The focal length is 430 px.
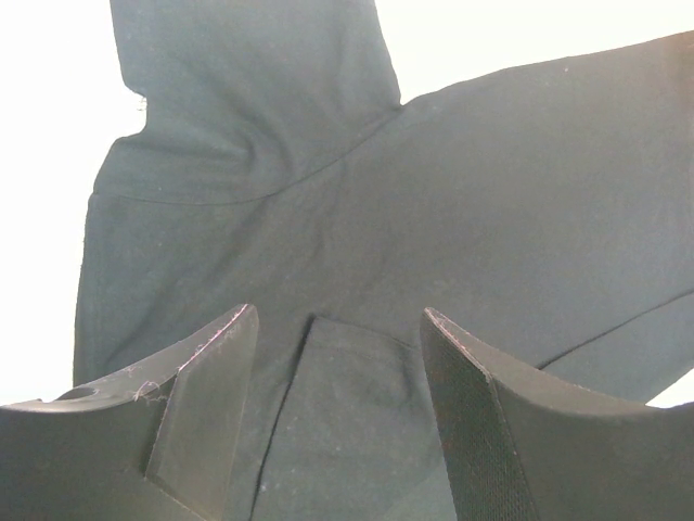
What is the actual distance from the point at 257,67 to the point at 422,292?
19.6 cm

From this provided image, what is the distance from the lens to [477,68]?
33.1cm

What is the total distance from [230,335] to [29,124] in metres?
0.176

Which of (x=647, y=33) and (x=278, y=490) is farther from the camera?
(x=647, y=33)

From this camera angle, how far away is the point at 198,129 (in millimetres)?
245

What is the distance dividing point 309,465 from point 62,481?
26.9 centimetres

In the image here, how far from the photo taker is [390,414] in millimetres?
329

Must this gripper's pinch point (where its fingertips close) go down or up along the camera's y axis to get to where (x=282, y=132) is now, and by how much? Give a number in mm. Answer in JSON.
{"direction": "up", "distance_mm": 101}

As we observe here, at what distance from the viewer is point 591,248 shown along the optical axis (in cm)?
41.8

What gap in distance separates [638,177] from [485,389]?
1.540ft

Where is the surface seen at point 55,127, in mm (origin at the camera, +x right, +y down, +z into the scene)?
(-145, -70, 215)

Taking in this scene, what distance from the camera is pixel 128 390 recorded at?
0.250ft

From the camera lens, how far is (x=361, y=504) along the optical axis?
0.327m

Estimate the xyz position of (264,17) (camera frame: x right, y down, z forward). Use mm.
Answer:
(-45, -149, 255)

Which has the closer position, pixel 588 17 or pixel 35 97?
pixel 35 97

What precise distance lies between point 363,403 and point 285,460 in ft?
0.225

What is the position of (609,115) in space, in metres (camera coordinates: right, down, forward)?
(0.265, -0.145, 0.410)

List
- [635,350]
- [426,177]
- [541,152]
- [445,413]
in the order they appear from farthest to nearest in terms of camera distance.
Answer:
[635,350] > [541,152] > [426,177] > [445,413]

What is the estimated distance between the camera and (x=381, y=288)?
31.3 centimetres

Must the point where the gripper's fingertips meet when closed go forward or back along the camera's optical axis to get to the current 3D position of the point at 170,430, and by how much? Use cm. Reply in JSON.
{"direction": "back", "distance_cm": 6.8}

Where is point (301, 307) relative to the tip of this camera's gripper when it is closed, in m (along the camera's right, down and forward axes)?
(-0.023, 0.011, 0.137)

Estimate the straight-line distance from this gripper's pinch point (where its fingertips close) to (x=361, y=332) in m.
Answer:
0.164

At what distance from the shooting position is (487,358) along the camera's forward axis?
0.097 metres

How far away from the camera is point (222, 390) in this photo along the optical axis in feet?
0.382

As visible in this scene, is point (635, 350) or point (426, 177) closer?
point (426, 177)

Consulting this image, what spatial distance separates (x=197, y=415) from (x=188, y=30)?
0.224m

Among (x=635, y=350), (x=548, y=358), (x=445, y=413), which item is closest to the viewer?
(x=445, y=413)
